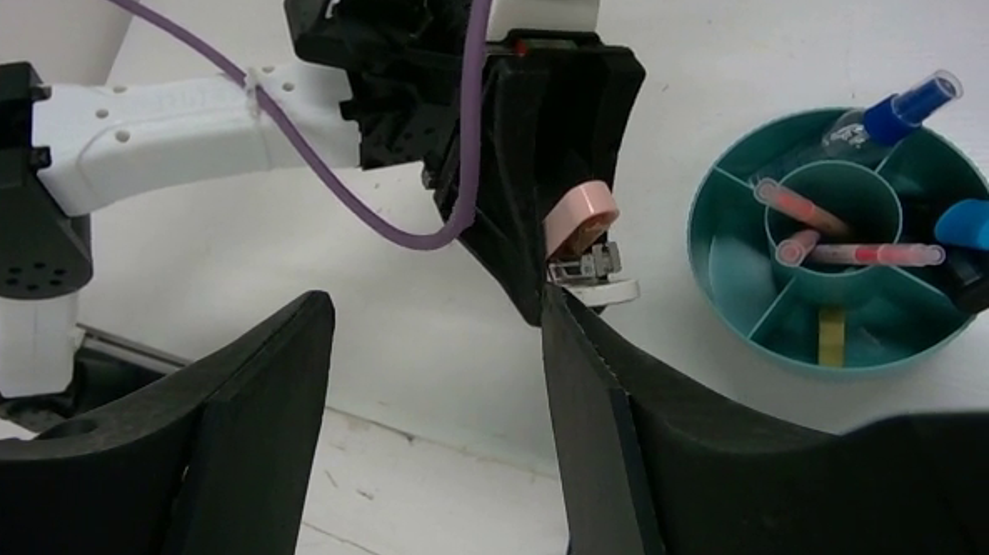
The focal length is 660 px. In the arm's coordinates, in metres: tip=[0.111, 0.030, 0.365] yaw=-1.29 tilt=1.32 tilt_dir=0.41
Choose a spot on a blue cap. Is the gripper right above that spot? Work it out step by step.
Blue cap: pixel (964, 222)
Spot straight below the gripper: (696, 432)
Error right in the picture: about 0.155 m
Error up in the picture: about 0.079 m
Picture right, in the arm's axes = (cos(yaw), sin(yaw)) = (cos(-1.29), sin(-1.29)) = (0.277, -0.961)
Picture up, in the arm's axes = (-sin(yaw), cos(yaw)) = (0.961, 0.277)
Move = error right * picture right + error up * picture up = 0.155 * (0.277, -0.961) + 0.079 * (0.961, 0.277) = (0.119, -0.127) m
New position = tip + move = (0.111, 0.030) + (0.119, -0.127) = (0.230, -0.097) m
Distance to move = sqrt(0.119^2 + (-0.127)^2) = 0.174 m
Lined up (within 0.02 m)? 0.174 >= 0.02, so no
